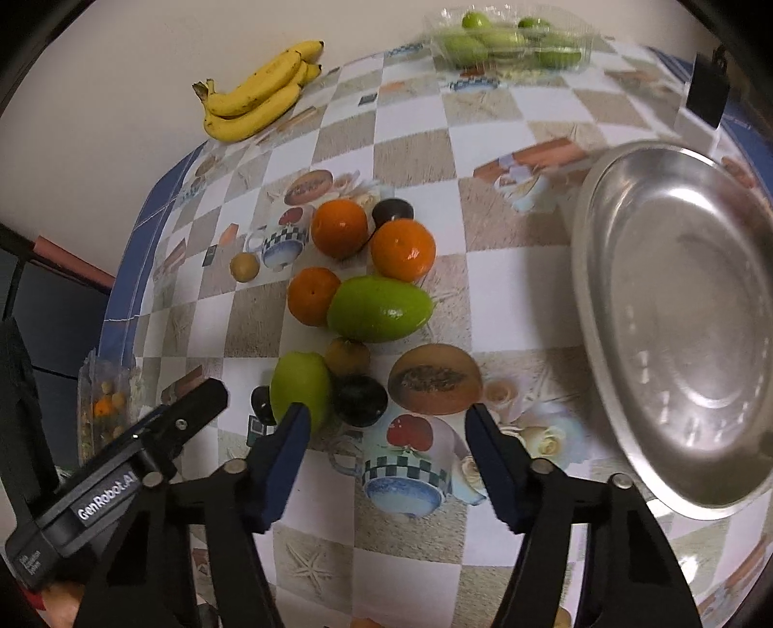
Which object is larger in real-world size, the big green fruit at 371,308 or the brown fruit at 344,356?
The big green fruit

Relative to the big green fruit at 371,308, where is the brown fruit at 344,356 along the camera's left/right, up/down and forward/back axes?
Left 15 millimeters, down 25 millimeters and forward 11 millimeters

